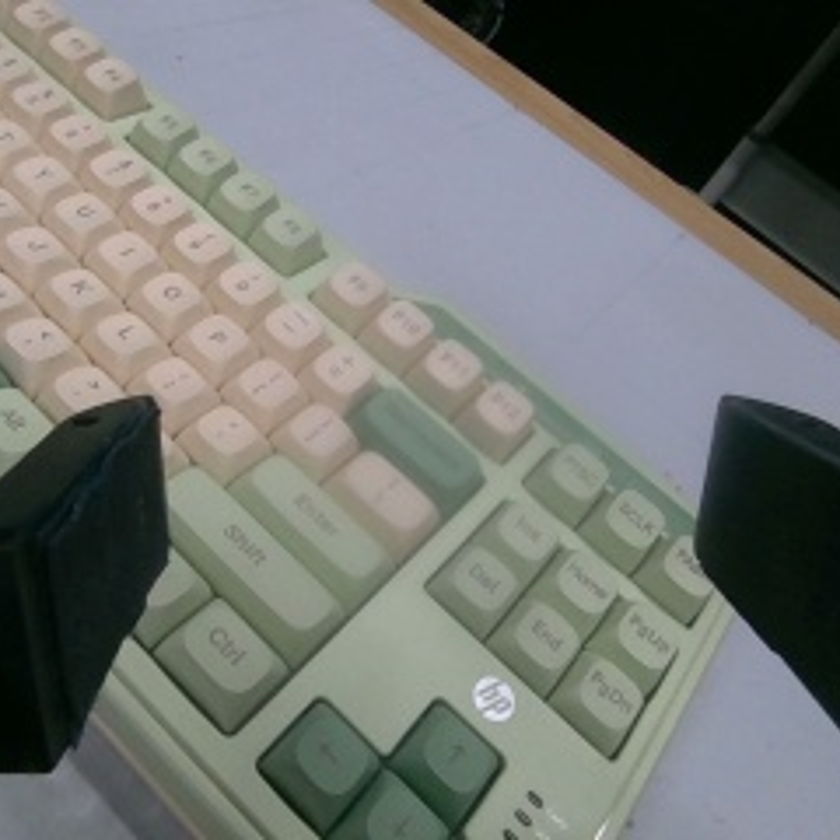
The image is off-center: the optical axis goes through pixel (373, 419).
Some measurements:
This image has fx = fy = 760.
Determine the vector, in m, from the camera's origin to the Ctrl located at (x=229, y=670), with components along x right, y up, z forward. (-0.029, -0.050, 0.152)
